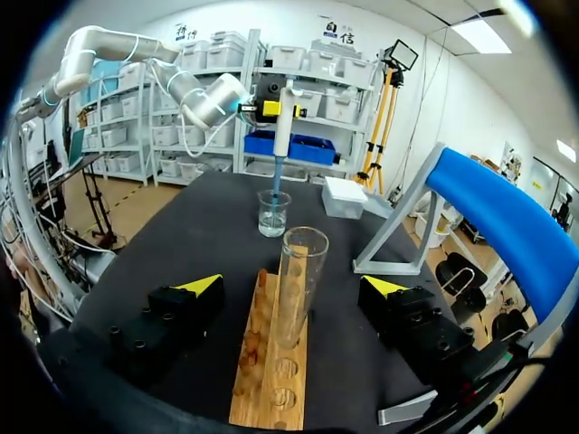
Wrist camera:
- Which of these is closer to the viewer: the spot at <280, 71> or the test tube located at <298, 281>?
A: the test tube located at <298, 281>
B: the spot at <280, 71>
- A
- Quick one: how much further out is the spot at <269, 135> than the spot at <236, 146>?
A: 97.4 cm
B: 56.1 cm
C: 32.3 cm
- C
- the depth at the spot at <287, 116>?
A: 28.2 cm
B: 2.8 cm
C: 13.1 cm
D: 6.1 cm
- A
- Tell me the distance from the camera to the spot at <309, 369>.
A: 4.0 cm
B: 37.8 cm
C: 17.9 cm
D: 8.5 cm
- C
